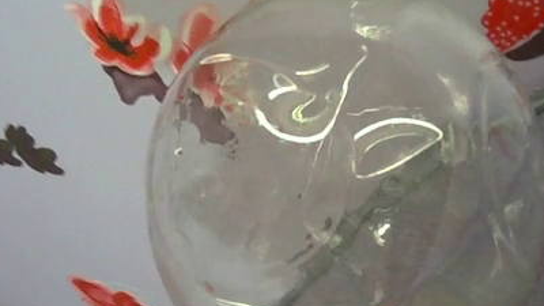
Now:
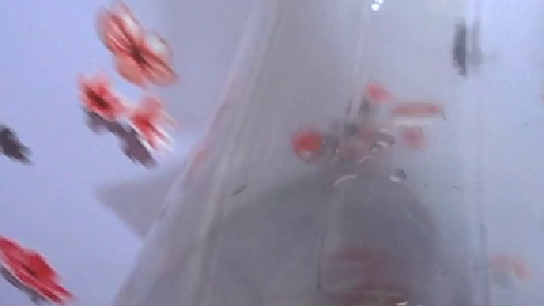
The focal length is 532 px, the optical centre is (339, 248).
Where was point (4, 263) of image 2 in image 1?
out of view
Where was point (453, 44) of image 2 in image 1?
out of view
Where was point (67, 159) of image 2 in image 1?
[109, 158]
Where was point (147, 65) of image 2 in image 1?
out of view
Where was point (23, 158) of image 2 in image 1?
[55, 168]
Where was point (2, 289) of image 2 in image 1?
out of view
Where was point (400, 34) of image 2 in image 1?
out of view
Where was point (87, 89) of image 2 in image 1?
[91, 25]
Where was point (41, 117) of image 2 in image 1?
[49, 97]
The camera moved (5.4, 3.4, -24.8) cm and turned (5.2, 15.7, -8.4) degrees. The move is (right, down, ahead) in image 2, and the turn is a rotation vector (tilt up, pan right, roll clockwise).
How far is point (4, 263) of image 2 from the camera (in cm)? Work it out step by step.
In image 1: out of view, so can't triangulate
Estimated depth ~ 65.9 cm
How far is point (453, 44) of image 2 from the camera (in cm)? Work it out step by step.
In image 1: out of view, so can't triangulate
Estimated depth ~ 38.7 cm
